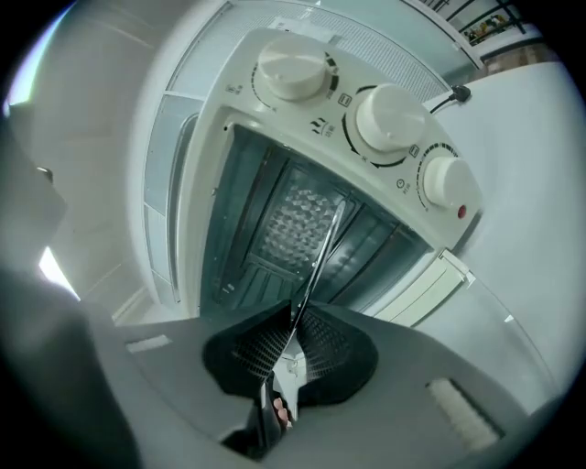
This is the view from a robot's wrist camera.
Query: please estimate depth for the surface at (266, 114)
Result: 0.068 metres.
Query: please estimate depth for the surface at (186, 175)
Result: 0.086 metres.
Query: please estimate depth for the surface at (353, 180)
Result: 0.086 metres.
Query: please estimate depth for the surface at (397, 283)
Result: 0.127 metres.
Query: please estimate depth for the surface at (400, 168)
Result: 0.071 metres.
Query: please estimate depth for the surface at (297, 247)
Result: 0.389 metres.
